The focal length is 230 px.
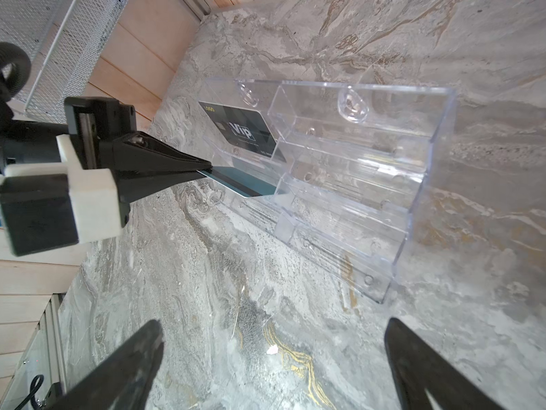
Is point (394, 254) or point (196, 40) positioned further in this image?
point (196, 40)

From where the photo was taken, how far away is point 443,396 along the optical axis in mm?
66

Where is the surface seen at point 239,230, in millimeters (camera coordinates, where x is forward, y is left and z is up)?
(275, 41, -28)

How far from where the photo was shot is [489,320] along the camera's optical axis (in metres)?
0.142

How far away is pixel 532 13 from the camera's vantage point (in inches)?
6.62

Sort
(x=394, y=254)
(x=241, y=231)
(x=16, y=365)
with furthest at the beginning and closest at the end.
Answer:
(x=16, y=365) → (x=241, y=231) → (x=394, y=254)

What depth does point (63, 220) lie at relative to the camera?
11.2 centimetres

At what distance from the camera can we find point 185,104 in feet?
1.432

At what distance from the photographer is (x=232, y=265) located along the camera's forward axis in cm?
26.5

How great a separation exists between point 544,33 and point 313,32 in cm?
21.2

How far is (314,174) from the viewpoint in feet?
0.773

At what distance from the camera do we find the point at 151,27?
49.2 centimetres

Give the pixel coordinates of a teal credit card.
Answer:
(241,180)

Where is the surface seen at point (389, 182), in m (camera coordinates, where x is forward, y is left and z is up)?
(0.193, -0.098, 0.018)

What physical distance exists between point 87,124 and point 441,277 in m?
0.276

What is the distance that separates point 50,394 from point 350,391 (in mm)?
548

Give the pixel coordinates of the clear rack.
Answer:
(367, 160)

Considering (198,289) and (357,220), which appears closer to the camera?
(357,220)

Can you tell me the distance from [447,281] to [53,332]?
2.342 ft
